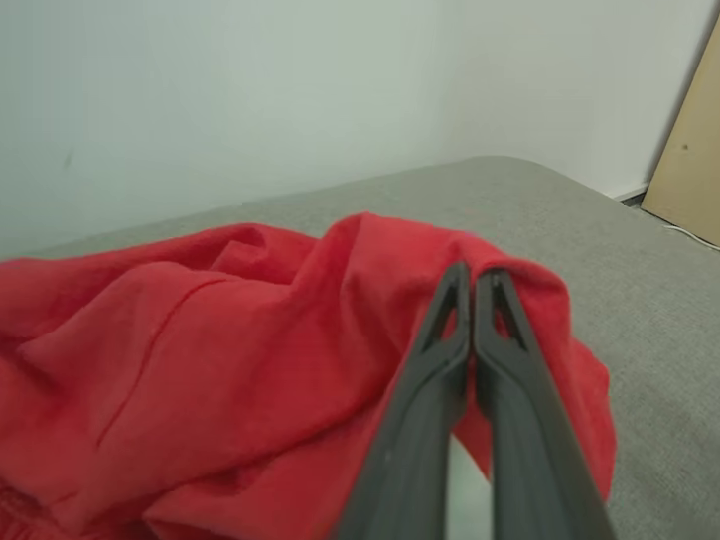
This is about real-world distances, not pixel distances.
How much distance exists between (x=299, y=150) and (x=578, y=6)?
0.565 meters

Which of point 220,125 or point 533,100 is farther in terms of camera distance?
point 533,100

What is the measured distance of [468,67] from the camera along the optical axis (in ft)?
2.230

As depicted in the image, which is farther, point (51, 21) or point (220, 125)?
point (220, 125)

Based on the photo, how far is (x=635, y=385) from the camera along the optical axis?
0.889 ft

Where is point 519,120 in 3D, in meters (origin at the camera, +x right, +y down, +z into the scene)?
(0.279, -0.265, 0.810)

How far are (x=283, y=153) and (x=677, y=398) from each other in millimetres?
471

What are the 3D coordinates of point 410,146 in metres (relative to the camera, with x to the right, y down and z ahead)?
(0.071, -0.178, 0.692)

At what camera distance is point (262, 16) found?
19.20 inches

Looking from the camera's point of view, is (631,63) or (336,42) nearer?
(336,42)

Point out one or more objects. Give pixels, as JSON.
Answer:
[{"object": "red cloth", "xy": [177, 364]}]

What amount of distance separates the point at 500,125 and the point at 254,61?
1.459ft

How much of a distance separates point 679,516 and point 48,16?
1.743 ft

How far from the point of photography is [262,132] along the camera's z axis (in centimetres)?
55.2

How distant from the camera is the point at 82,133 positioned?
0.458m

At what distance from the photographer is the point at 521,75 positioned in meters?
0.755

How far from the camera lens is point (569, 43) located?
78.6 cm

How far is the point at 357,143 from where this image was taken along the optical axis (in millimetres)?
633
